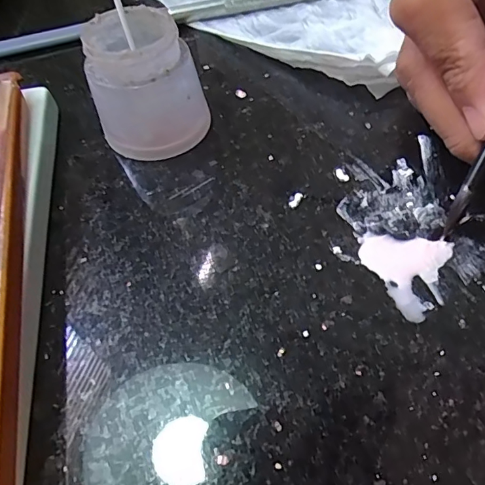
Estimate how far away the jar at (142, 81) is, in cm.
16.2
